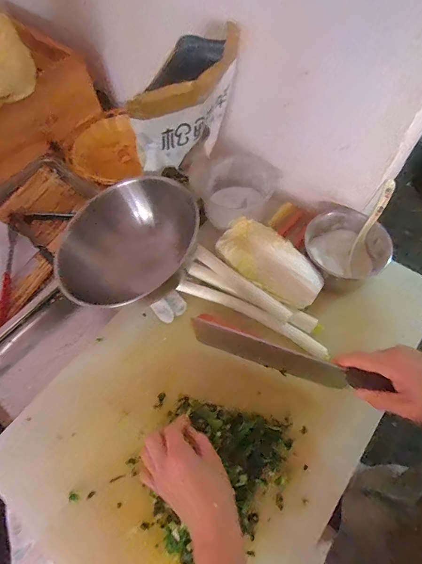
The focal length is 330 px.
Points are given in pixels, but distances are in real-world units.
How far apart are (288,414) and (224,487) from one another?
0.510 ft

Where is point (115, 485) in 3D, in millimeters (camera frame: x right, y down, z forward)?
(-129, 274, 451)

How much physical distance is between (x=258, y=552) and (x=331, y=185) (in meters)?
0.539

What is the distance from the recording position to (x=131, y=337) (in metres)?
0.556

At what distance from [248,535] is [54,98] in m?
0.845

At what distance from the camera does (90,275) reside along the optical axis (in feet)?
1.781

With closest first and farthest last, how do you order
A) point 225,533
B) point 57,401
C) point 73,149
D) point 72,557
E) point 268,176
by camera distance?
point 225,533
point 72,557
point 57,401
point 268,176
point 73,149

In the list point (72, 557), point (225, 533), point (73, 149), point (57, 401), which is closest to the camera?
point (225, 533)

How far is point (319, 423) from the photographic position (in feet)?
1.544

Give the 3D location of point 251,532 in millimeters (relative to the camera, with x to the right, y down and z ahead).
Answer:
(50, 311, 414)

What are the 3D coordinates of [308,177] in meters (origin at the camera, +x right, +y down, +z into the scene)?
(0.171, -0.183, 0.584)

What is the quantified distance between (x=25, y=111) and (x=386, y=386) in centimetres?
80.4

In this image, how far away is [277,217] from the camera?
24.39 inches

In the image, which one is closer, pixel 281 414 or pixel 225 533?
pixel 225 533

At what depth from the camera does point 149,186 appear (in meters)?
0.546

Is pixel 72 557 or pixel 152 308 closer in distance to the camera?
pixel 72 557

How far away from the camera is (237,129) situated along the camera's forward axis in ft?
1.948

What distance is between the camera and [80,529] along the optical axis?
0.418 m

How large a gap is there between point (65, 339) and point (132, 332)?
116 millimetres

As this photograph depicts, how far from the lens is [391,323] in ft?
1.846

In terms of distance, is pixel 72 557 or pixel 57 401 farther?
pixel 57 401

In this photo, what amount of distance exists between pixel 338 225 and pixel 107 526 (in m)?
0.576

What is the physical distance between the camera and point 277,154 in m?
0.588
